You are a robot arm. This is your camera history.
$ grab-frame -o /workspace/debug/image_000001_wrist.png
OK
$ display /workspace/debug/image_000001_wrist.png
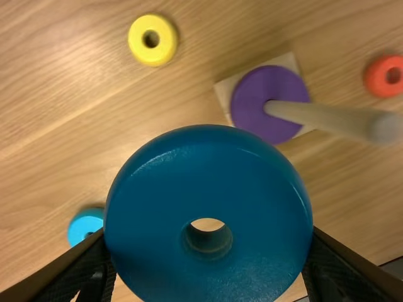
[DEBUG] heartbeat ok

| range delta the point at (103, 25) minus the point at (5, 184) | -3.9 centimetres. |
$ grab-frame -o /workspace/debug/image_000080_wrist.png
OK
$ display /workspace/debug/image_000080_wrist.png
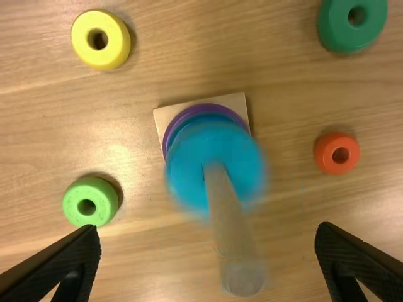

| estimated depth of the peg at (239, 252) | 7.5 centimetres. |
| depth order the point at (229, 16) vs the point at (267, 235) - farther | The point at (267, 235). |
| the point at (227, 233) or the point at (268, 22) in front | The point at (227, 233). |
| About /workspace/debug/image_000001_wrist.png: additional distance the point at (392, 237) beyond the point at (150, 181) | 24.2 centimetres. |
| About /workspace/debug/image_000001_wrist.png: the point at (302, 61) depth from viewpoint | 26.1 centimetres. |
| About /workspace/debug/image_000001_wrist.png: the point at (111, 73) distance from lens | 26.1 centimetres. |
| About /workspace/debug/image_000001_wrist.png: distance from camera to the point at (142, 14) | 24.8 centimetres. |
